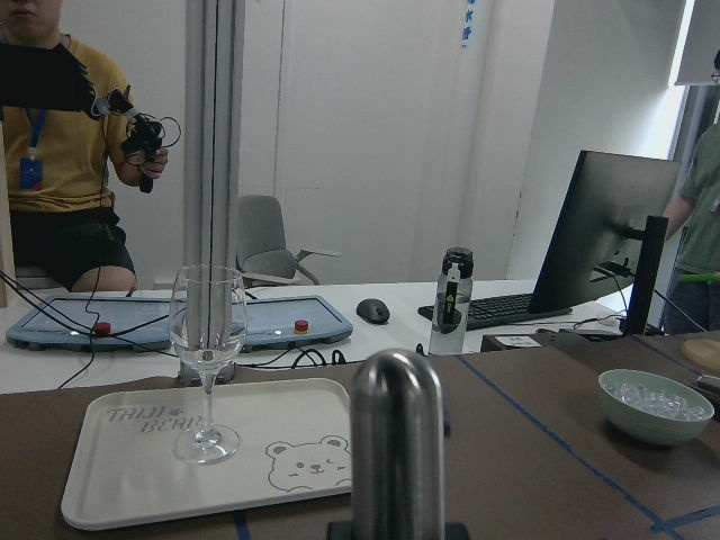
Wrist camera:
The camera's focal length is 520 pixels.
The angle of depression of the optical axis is 15°.
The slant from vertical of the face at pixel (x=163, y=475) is 90°.
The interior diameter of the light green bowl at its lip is 12.7 centimetres.
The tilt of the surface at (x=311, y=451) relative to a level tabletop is 0°.
